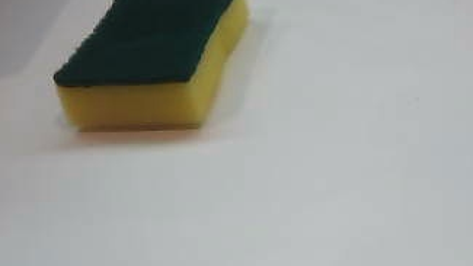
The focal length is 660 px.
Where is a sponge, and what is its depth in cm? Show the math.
Pixel: (147, 69)
Edge pixels: (74, 52), (230, 49)
Apparent size = √((230 − 74)² + (52 − 49)²) = 156 px
Physical size ≈ 7.9 cm
Distance from the camera = focal length × physical size ÷ apparent size = 660 × 7.9 ÷ 156 = 33.4 cm
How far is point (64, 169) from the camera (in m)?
0.314
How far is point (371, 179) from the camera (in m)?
0.278
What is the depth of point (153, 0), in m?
0.368
